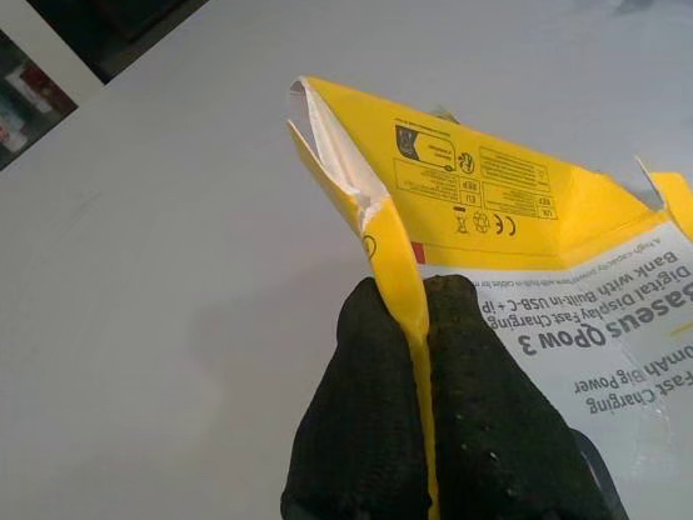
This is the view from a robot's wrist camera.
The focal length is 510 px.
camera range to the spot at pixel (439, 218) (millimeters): 120
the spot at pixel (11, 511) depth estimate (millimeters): 222
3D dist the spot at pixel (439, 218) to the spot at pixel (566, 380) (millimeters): 48
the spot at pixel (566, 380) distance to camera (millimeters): 116
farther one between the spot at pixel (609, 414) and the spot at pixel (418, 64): spot at pixel (418, 64)
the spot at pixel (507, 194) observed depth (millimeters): 137
